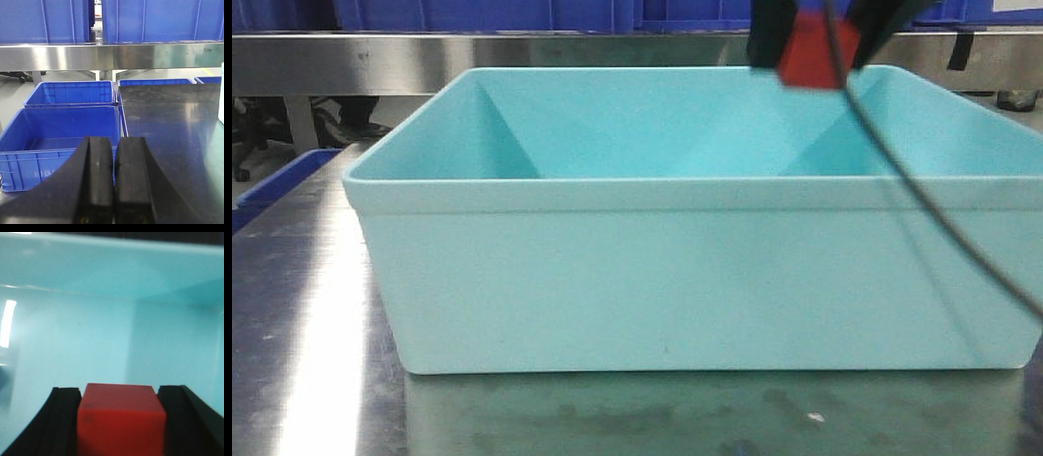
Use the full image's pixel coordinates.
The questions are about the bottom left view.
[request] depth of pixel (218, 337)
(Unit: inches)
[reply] 10.2in
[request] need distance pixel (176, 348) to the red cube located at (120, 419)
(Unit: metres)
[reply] 0.189m
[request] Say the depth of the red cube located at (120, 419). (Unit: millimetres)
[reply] 89mm
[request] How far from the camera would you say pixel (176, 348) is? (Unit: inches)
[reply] 10.4in
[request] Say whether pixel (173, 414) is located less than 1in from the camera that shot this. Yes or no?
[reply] no
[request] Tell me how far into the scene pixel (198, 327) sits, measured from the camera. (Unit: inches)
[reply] 10.4in
